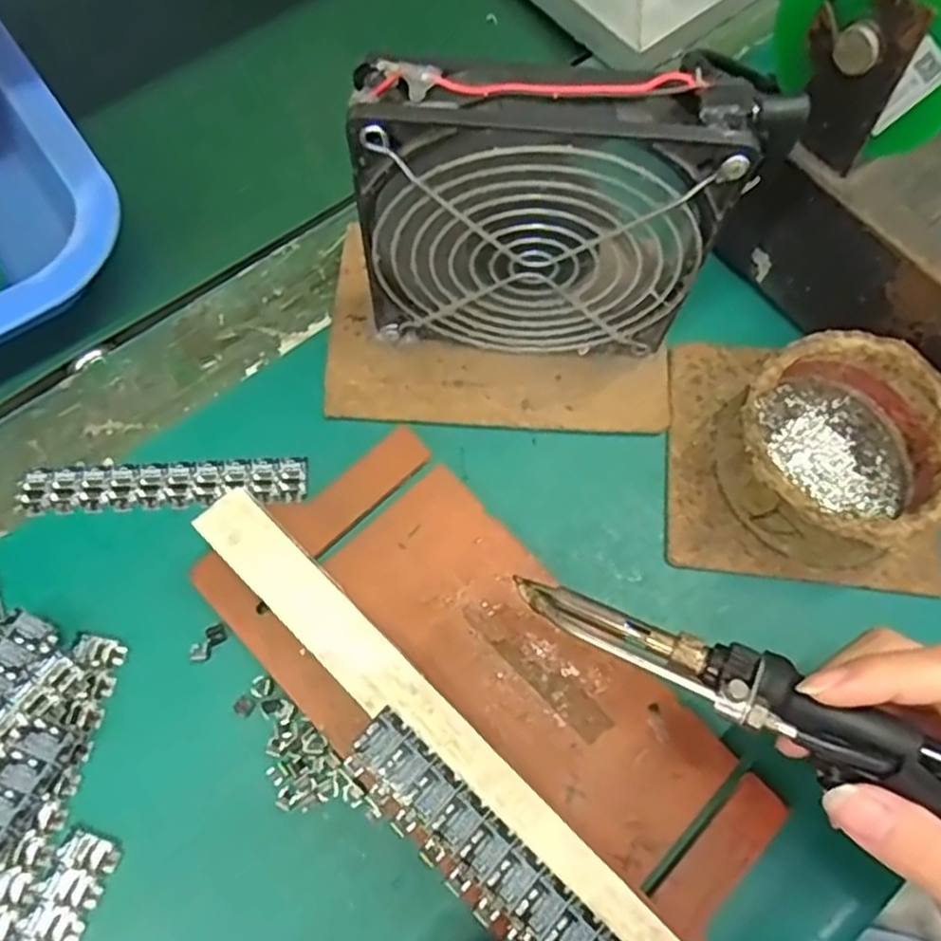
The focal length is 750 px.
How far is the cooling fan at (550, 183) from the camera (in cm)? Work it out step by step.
Edge pixels: (345, 132), (804, 129)
Physical size ≈ 16.3 cm
Size in pixels = √((804 − 345)² + (132 − 129)²) = 459 px
Distance from the camera = focal length × physical size / size in pixels = 750 × 16.3 / 459 = 26.6 cm
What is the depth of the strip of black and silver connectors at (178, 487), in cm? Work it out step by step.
Edge pixels: (16, 493), (308, 476)
Physical size ≈ 11.6 cm
Size in pixels = √((308 − 16)² + (493 − 476)²) = 292 px
Distance from the camera = focal length × physical size / size in pixels = 750 × 11.6 / 292 = 29.8 cm
